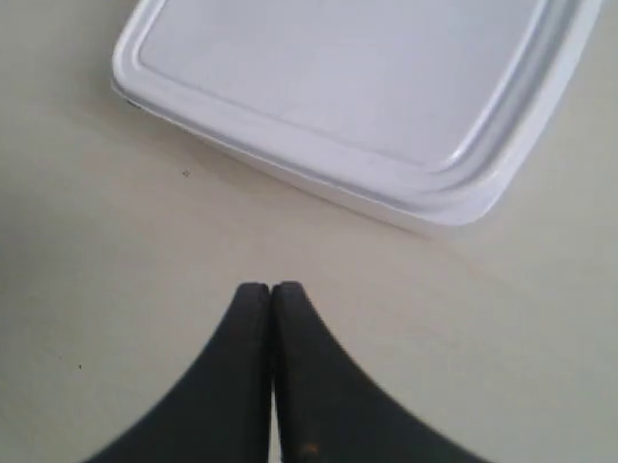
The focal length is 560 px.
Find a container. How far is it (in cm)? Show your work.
Position in the image: (357, 42)
Edge pixels: (113, 73), (572, 73)
Span in pixels = 572 − 113 = 459 px
Actual span ≈ 23.3 cm
Distance from the camera = focal length × actual span / span in pixels = 560 × 23.3 / 459 = 28.4 cm
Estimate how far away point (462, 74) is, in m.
0.254
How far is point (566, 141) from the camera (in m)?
0.233
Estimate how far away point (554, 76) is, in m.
0.232
